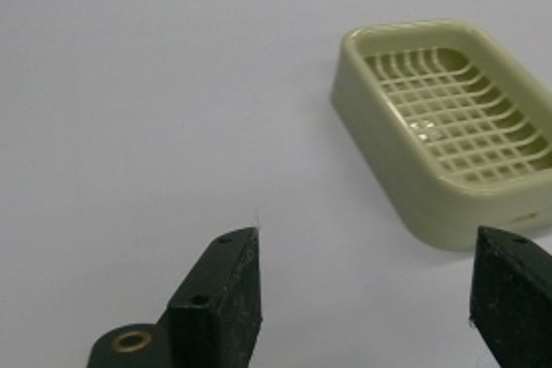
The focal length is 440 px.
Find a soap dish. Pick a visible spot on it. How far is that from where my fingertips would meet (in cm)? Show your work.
Where the fingertips would meet: at (358, 264), depth ~ 11.4 cm
Soap dish: at (464, 131), depth ~ 20.5 cm
Forward = object depth - fingertip depth = 20.5 - 11.4 = 9.1 cm
Right of the fingertips ~ 5.8 cm
Down from the fingertips ~ -5.6 cm
Total distance = sqrt(forward**2 + right**2 + down**2) = sqrt(9.1**2 + 5.8**2 + (-5.6)**2) = 12.2 cm
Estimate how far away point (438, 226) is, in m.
0.174
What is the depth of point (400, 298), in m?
0.166
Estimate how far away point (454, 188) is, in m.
0.161
